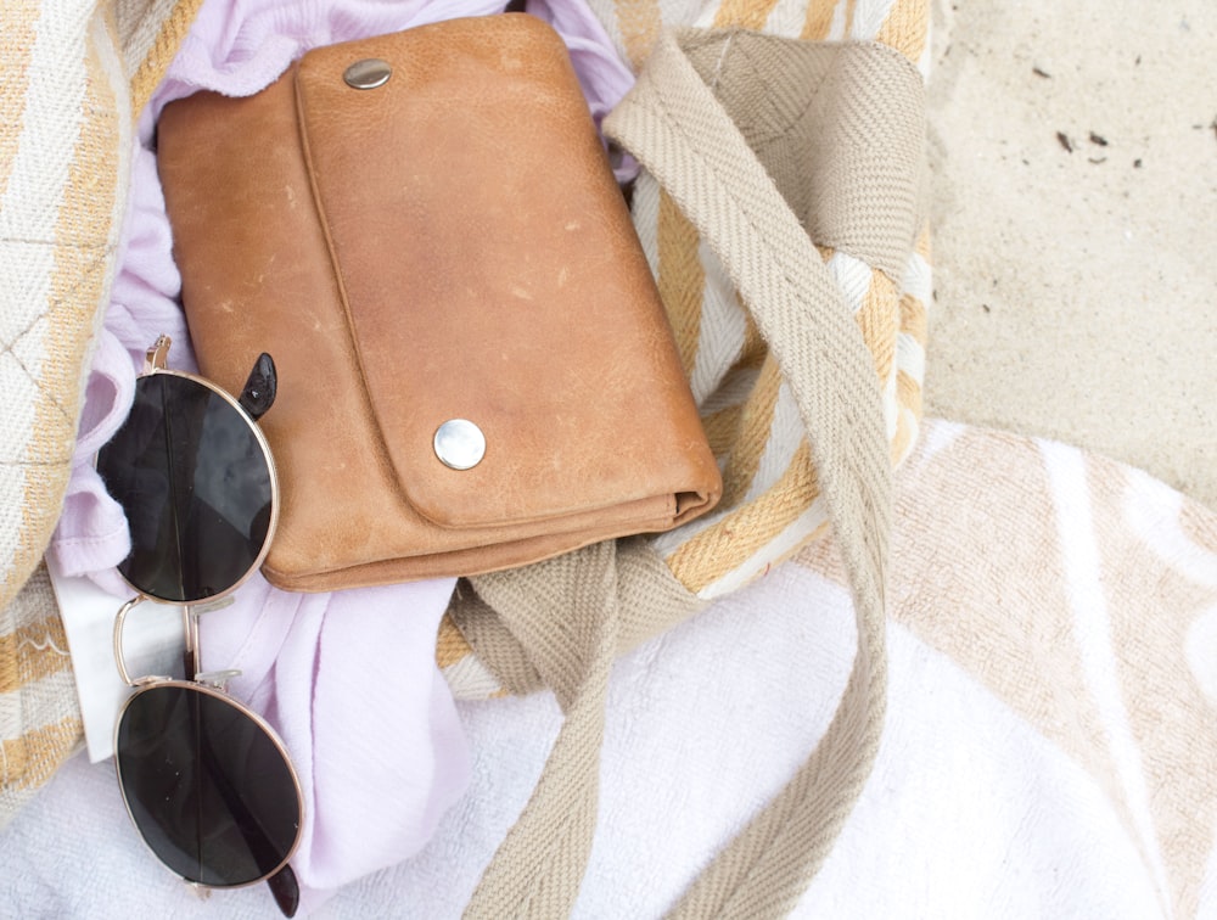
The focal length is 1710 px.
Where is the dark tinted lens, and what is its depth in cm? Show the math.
Pixel: (188, 491)
Opposite edges: (170, 374), (202, 598)
Size in pixels = √((202 - 170)² + (598 - 374)²) = 226 px
True size ≈ 5.1 cm
Depth = focal length · true size / size in pixels = 1710 · 5.1 / 226 = 38.6 cm
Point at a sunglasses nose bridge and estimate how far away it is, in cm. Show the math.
Pixel: (119, 639)
Opposite edges: (122, 680), (127, 601)
Size in pixels = √((127 - 122)² + (680 - 601)²) = 79 px
True size ≈ 1.8 cm
Depth = focal length · true size / size in pixels = 1710 · 1.8 / 79 = 39.0 cm
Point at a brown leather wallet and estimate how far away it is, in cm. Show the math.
Pixel: (431, 306)
Opposite edges: (299, 62), (567, 549)
Size in pixels = √((567 - 299)² + (549 - 62)²) = 556 px
True size ≈ 12.7 cm
Depth = focal length · true size / size in pixels = 1710 · 12.7 / 556 = 39.1 cm
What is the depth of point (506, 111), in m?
0.405
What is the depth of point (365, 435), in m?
0.386
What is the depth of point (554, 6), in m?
0.460
